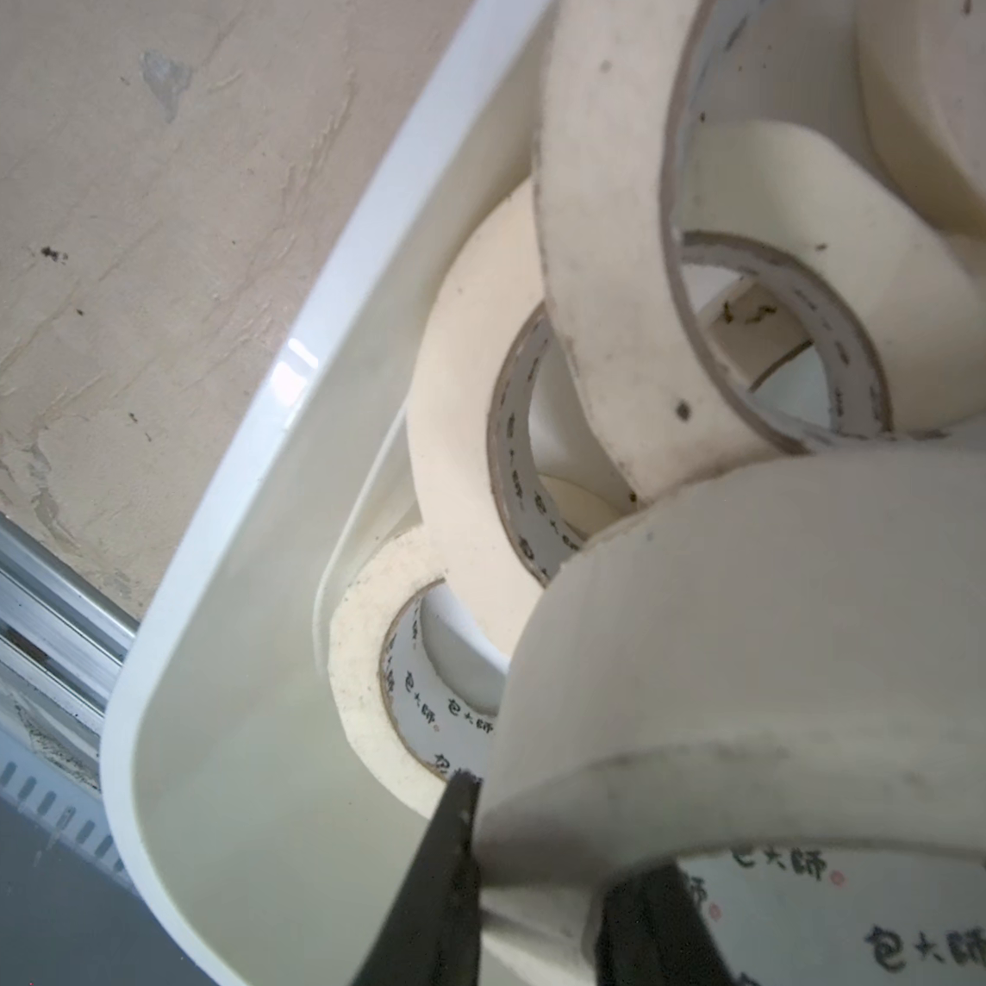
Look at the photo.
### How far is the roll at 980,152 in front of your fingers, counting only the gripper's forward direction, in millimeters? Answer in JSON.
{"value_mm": 70}

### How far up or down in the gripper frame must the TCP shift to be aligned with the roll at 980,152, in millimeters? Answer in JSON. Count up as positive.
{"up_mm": 91}

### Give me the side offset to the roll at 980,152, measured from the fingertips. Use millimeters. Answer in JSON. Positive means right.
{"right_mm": 87}

